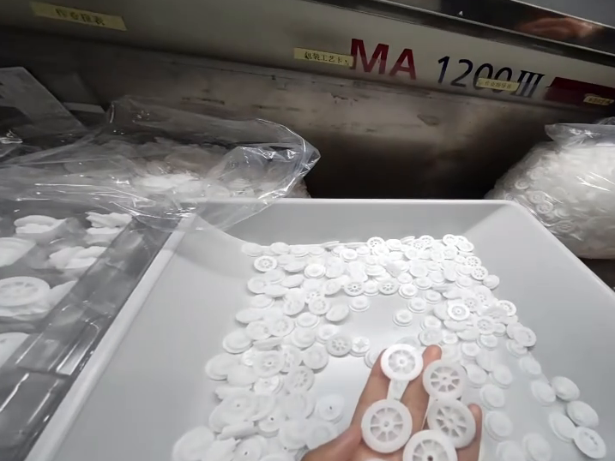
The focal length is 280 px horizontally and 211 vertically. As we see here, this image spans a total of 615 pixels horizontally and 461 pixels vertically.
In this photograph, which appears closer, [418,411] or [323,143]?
[418,411]

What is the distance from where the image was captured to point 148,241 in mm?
354

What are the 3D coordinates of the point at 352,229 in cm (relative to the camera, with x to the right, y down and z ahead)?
(6.6, -0.2, 42.2)

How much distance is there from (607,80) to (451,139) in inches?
12.35

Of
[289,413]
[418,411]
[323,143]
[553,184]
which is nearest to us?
[418,411]

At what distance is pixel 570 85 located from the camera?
1.152 feet

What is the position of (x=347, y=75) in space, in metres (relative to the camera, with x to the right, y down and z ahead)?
(0.054, -0.295, 0.390)

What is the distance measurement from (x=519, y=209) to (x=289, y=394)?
0.407 m

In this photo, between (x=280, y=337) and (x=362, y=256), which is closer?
(x=280, y=337)

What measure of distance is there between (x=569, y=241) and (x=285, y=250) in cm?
44.2

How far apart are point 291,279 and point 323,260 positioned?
0.173 feet

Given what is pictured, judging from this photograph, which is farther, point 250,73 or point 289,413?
point 250,73

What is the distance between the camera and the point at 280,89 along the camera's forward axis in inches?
16.34

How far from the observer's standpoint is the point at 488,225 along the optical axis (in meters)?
0.385

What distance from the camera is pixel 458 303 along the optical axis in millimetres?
327

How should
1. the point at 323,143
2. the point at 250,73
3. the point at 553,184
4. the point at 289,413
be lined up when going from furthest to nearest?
1. the point at 323,143
2. the point at 250,73
3. the point at 553,184
4. the point at 289,413

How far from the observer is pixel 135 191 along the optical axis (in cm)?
38.4

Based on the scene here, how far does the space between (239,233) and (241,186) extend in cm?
8.3

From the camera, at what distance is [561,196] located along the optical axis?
1.011 ft

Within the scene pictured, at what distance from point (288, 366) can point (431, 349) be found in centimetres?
16.8

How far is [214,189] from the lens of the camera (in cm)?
41.5

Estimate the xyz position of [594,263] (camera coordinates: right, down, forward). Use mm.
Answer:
(504, 85, 364)

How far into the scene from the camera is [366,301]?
0.352m
